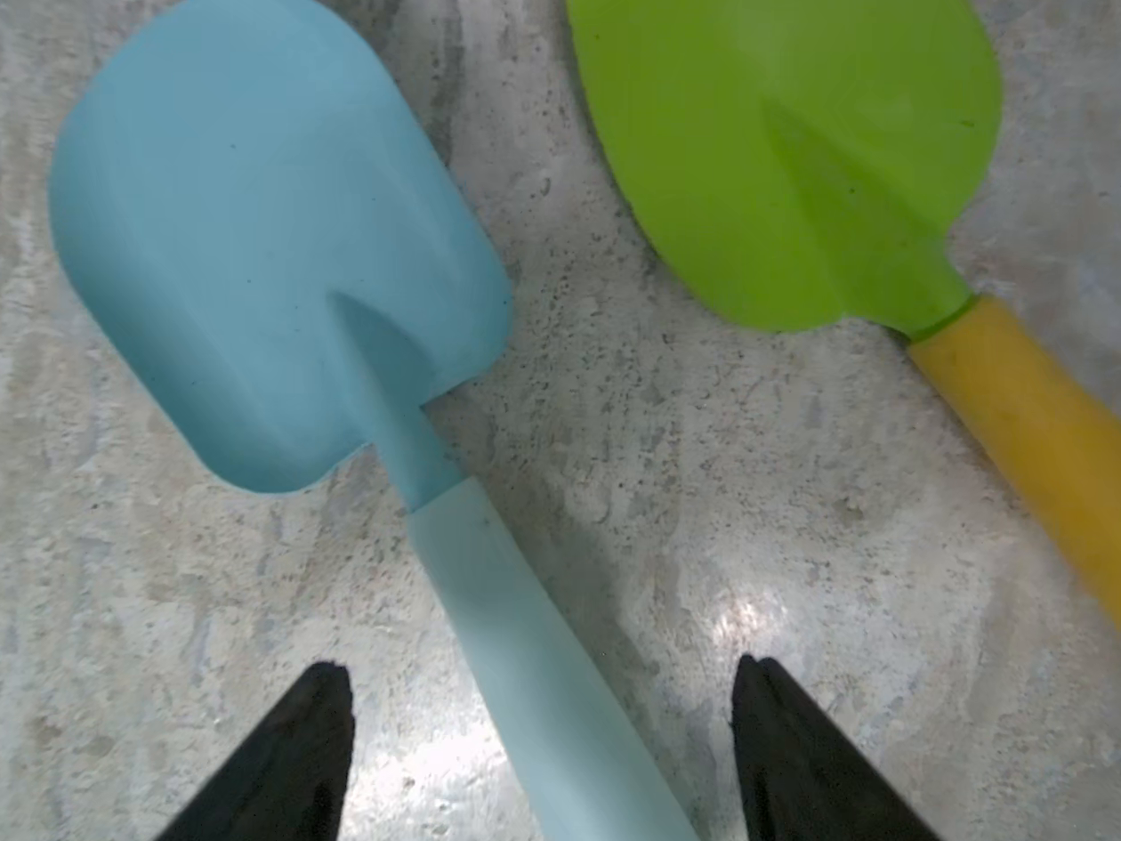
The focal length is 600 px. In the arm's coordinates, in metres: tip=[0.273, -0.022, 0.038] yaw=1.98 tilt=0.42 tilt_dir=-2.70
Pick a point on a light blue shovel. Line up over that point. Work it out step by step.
Light blue shovel: pixel (279, 259)
Going straight down, the gripper lands at: (529, 649)
Error right in the picture ~ -0.052 m
Error up in the picture ~ 0.066 m
Picture right, in the arm's axes = (cos(yaw), sin(yaw)) = (cos(1.98), sin(1.98)) = (-0.398, 0.917)
Picture up, in the arm's axes = (-sin(yaw), cos(yaw)) = (-0.917, -0.398)
Move = error right * picture right + error up * picture up = -0.052 * (-0.398, 0.917) + 0.066 * (-0.917, -0.398) = (-0.040, -0.074) m
Target = tip + move = (0.273, -0.022) + (-0.040, -0.074) = (0.233, -0.096) m
Length of the move = sqrt((-0.040)**2 + (-0.074)**2) = 0.084 m
Lined up before moving (within 0.02 m)? 0.084 >= 0.02, so no
